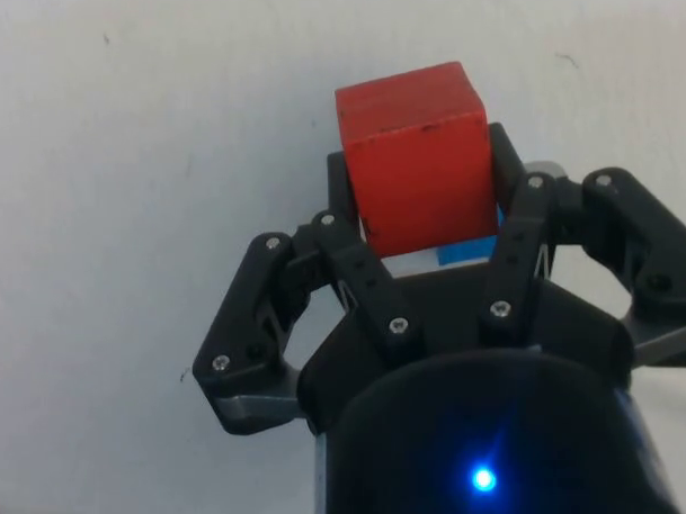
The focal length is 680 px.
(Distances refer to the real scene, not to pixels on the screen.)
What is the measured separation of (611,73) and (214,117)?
228 millimetres

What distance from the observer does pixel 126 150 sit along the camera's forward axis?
419 millimetres

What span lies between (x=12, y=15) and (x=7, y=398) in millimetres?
294

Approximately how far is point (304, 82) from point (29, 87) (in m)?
0.159

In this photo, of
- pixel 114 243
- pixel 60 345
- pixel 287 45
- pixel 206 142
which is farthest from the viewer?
pixel 60 345

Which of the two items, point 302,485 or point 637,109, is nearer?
point 637,109

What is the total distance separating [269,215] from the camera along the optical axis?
1.442 ft

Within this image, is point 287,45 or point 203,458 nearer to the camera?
point 287,45

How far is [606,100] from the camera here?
39.8cm

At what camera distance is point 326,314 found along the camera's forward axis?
479mm

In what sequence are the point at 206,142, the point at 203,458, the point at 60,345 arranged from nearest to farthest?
1. the point at 206,142
2. the point at 60,345
3. the point at 203,458

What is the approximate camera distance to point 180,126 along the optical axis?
41.0 cm

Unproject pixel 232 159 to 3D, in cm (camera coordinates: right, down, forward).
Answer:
(-6.8, -6.0, 42.0)

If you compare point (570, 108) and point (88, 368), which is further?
point (88, 368)

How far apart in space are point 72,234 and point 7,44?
123mm

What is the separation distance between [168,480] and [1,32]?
0.367 m

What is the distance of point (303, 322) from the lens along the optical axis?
0.484 meters

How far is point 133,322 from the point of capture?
1.597 ft

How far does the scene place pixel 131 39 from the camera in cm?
38.4

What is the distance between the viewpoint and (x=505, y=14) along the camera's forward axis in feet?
1.226

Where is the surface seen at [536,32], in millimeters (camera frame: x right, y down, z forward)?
(106, -123, 378)

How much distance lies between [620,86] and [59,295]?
0.383 m

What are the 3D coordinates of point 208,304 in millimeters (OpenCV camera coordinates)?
(-94, 33, 477)
